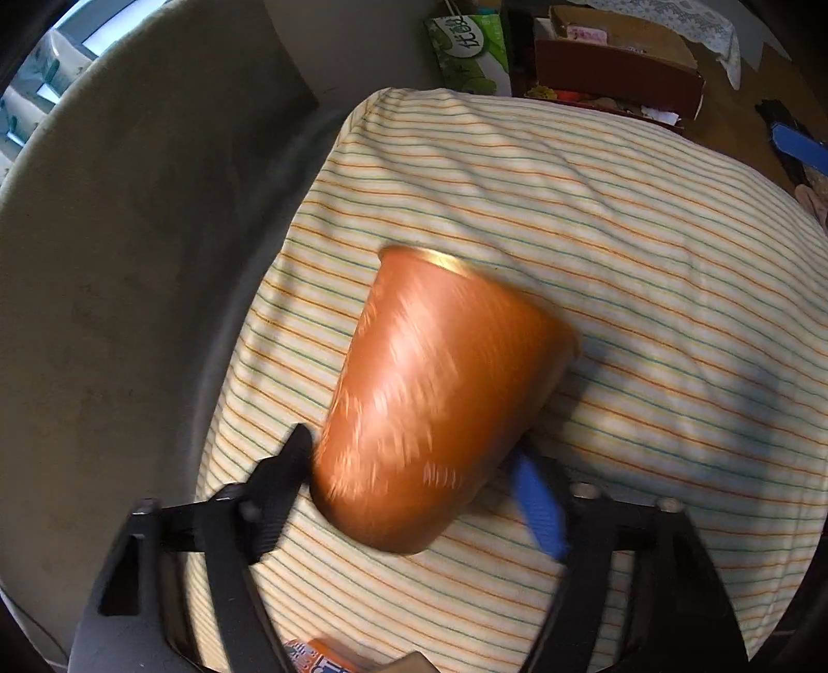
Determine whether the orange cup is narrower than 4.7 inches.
yes
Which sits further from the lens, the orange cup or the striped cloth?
the striped cloth
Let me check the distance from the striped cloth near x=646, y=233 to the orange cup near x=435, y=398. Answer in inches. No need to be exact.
6 inches
